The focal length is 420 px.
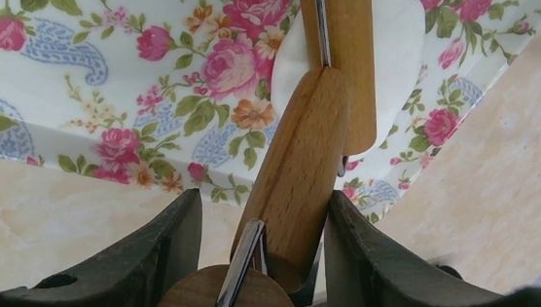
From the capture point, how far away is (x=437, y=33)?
0.243m

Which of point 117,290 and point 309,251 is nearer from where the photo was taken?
point 117,290

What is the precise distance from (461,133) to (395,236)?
0.356 ft

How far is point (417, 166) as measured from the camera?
29.8cm

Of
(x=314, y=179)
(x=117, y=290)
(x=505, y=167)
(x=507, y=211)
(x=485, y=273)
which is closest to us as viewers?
(x=117, y=290)

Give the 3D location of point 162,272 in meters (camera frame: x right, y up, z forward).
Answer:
(-0.023, -0.025, 0.090)

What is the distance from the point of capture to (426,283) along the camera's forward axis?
7.2cm

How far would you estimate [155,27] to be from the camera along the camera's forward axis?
0.177 m

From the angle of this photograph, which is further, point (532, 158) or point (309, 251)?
point (532, 158)

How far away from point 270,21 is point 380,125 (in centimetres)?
10.7

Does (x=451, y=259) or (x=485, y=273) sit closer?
(x=451, y=259)

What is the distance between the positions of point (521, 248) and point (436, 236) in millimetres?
185

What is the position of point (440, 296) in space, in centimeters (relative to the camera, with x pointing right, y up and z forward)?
(2.5, -2.1, 6.2)

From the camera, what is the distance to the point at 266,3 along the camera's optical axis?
0.622ft

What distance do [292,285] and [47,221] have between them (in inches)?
6.08

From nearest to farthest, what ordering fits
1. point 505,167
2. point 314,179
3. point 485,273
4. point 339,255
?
point 339,255, point 314,179, point 505,167, point 485,273

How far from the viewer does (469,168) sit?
352 millimetres

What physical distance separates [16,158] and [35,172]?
0.49 inches

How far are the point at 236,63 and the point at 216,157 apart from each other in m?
0.057

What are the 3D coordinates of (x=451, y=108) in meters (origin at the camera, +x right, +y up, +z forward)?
(0.122, 0.030, 0.280)

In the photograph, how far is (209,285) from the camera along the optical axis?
9.2 cm

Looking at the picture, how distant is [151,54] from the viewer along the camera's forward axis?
0.602 ft

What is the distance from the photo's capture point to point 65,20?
162mm
